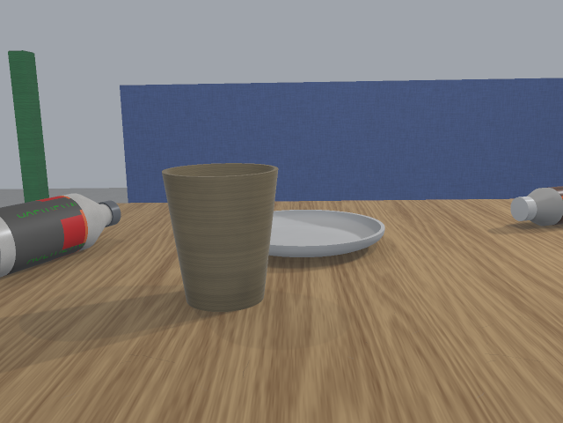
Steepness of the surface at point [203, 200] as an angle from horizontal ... 83°
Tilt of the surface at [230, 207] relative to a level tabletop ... 83°
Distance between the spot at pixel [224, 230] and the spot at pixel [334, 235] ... 253 mm
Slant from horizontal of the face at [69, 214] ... 58°
